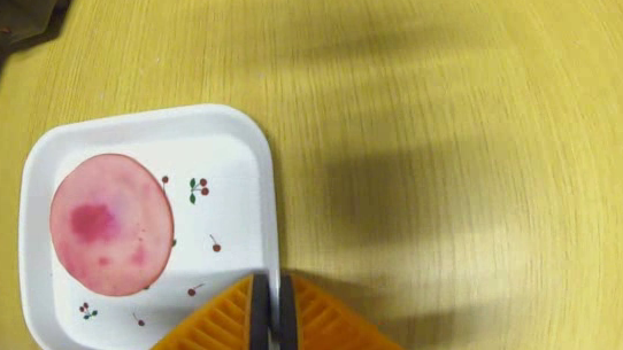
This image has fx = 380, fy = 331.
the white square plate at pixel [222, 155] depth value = 17.8 cm
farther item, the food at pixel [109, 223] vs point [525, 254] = The food at pixel [109, 223]
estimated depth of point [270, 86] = 18.2 cm
